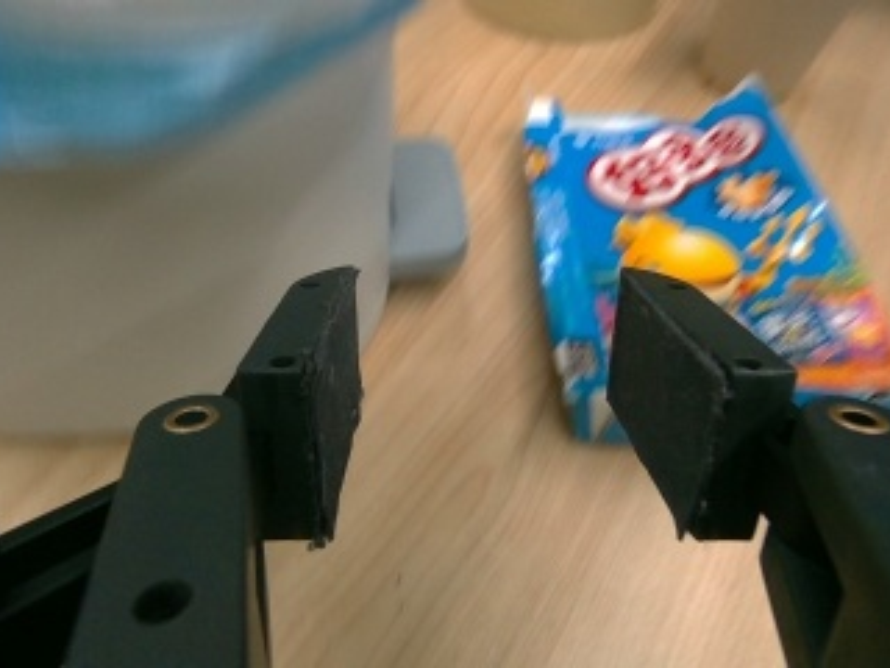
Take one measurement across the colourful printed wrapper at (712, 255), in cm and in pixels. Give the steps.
Physical size ≈ 10.9 cm
Opposite edges: (540, 274), (847, 241)
Size in the image = √((847 - 540)² + (274 - 241)²) = 309 px
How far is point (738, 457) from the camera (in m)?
0.071
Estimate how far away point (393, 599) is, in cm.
17.5
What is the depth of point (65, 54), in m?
0.079
